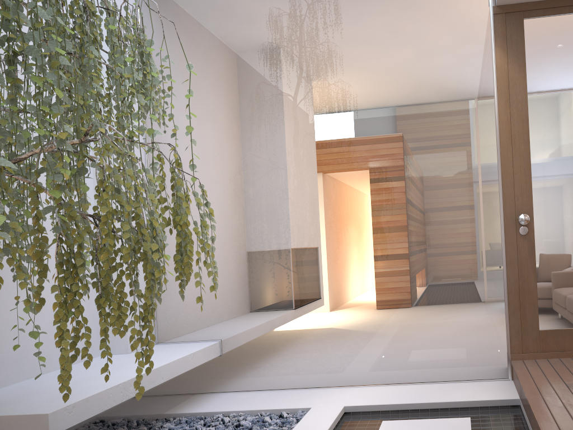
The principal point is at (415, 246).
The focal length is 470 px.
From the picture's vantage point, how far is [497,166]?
3.28 metres

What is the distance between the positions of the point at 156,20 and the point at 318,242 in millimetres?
2052

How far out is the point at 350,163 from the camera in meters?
3.36

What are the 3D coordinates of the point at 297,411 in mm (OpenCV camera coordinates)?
(-755, 1053, 3014)

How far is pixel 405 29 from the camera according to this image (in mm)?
3317

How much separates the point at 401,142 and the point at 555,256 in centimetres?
135

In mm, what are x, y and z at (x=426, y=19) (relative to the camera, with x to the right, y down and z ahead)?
(20, -1594, 3306)

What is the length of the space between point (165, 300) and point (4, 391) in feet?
3.75

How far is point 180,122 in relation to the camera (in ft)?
11.4

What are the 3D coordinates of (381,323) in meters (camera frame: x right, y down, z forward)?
(-0.25, 0.55, 3.36)

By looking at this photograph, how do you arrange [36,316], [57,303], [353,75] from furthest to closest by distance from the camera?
[353,75]
[36,316]
[57,303]

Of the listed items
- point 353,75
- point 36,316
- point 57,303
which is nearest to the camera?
point 57,303

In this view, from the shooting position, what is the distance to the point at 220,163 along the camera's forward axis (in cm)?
344

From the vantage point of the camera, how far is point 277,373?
3.43 meters

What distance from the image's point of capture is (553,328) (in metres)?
3.26

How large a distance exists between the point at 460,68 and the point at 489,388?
2204 mm

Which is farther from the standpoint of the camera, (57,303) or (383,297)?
(383,297)

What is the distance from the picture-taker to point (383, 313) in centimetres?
336

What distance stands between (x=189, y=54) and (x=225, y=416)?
102 inches

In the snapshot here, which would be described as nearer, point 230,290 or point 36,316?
point 36,316

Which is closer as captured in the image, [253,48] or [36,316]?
[36,316]

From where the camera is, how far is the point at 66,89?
184cm

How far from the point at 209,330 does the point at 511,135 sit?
101 inches
